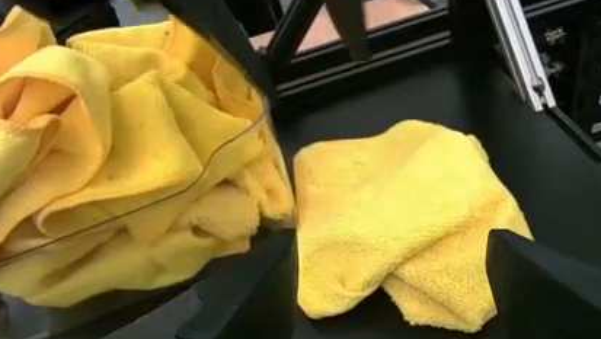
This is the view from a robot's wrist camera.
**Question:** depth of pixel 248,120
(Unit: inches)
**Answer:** about 11.7in

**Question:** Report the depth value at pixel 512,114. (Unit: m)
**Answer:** about 0.369m

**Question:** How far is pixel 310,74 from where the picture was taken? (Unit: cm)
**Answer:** about 47.8cm

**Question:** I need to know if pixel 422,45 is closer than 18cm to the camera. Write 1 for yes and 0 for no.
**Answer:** 0

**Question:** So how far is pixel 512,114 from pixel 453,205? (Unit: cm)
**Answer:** about 15.4cm

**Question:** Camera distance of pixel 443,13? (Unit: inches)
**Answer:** about 18.5in

